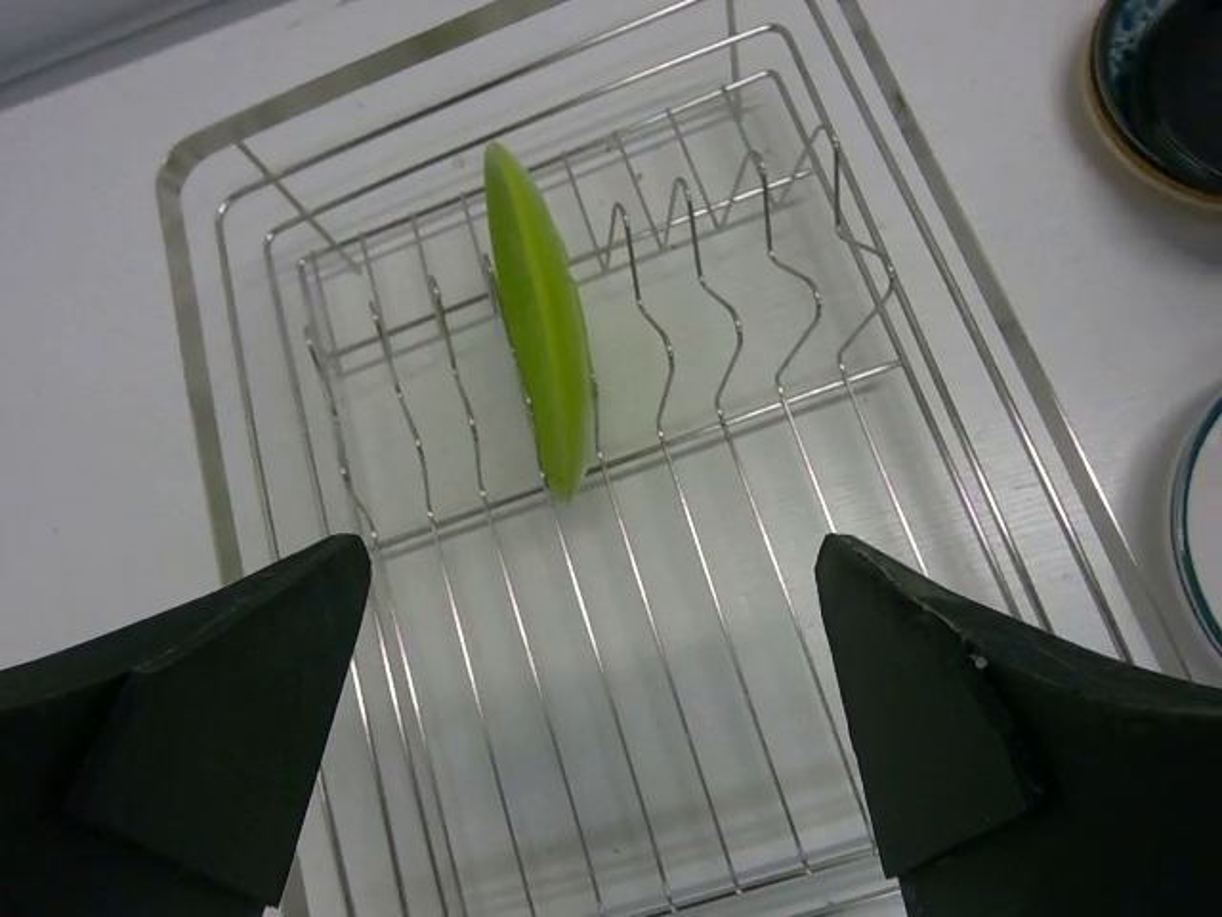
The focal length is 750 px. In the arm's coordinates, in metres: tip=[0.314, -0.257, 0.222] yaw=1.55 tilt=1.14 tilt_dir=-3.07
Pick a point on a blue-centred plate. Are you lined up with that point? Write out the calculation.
Blue-centred plate: at (1198, 476)
Going straight down, the gripper lands at: (688, 601)
Error right in the picture ≈ 0.219 m
Error up in the picture ≈ 0.048 m
Picture right, in the arm's axes = (cos(yaw), sin(yaw)) = (cos(1.55), sin(1.55)) = (0.021, 1.000)
Picture up, in the arm's axes = (-sin(yaw), cos(yaw)) = (-1.000, 0.021)
Move = error right × picture right + error up × picture up = 0.219 × (0.021, 1.000) + 0.048 × (-1.000, 0.021) = (-0.043, 0.220) m
Goal = tip + move = (0.314, -0.257) + (-0.043, 0.220) = (0.271, -0.037) m
Length of the move = √((-0.043)² + 0.220²) = 0.224 m
Lined up (within 0.02 m)? 0.224 ≥ 0.02, so no
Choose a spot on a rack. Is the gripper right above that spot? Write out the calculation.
Rack: at (592, 721)
Going straight down, the gripper lands at: (688, 601)
Error right in the picture ≈ -0.046 m
Error up in the picture ≈ -0.054 m
Picture right, in the arm's axes = (cos(yaw), sin(yaw)) = (cos(1.55), sin(1.55)) = (0.021, 1.000)
Picture up, in the arm's axes = (-sin(yaw), cos(yaw)) = (-1.000, 0.021)
Move = error right × picture right + error up × picture up = -0.046 × (0.021, 1.000) + (-0.054) × (-1.000, 0.021) = (0.053, -0.047) m
Goal = tip + move = (0.314, -0.257) + (0.053, -0.047) = (0.367, -0.304) m
Length of the move = √(0.053² + (-0.047)²) = 0.071 m
Lined up (within 0.02 m)? 0.071 ≥ 0.02, so no
